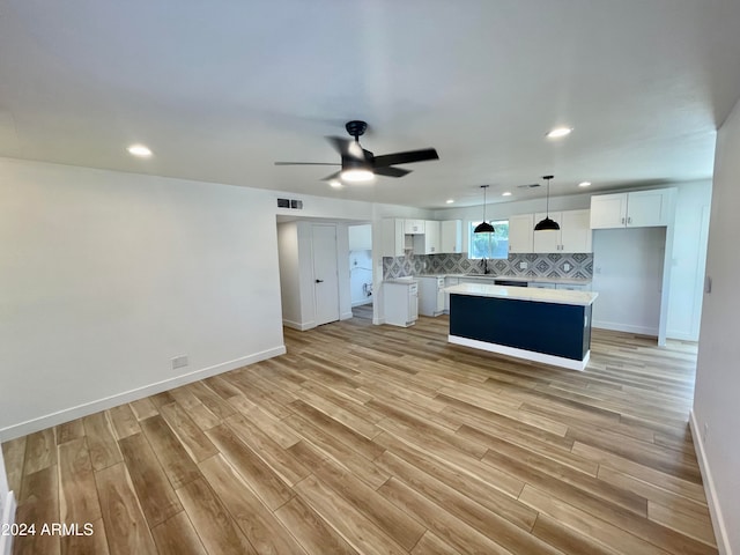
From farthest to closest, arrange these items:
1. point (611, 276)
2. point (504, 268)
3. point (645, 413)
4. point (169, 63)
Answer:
point (504, 268)
point (611, 276)
point (645, 413)
point (169, 63)

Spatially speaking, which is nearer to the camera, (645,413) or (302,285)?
(645,413)

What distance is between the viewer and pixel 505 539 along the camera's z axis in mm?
1688

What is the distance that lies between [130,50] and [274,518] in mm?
2544

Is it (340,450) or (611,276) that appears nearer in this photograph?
(340,450)

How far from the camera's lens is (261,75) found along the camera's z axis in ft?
4.98

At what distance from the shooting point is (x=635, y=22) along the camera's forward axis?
119cm

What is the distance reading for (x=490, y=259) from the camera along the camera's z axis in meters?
6.91

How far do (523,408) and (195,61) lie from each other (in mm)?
3622

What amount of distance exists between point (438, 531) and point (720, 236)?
8.81 feet

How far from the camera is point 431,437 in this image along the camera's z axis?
2.60m

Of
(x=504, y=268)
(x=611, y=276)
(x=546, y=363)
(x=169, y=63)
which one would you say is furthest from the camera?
(x=504, y=268)

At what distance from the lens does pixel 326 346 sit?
5.05 metres

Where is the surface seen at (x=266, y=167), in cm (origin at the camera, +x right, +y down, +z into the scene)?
(-107, -114, 316)

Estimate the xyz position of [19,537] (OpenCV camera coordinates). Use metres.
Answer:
(-2.05, 1.52, 1.79)

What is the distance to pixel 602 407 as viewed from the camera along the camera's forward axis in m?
2.97

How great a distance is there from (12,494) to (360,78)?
10.8 ft

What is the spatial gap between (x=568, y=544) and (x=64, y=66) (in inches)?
136

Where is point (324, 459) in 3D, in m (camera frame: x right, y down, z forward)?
(-0.35, 1.41, 2.37)

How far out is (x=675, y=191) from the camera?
4387 millimetres

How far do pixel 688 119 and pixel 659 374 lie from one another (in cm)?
296

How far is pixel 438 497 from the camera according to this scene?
1982 mm

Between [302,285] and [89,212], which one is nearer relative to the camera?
[89,212]
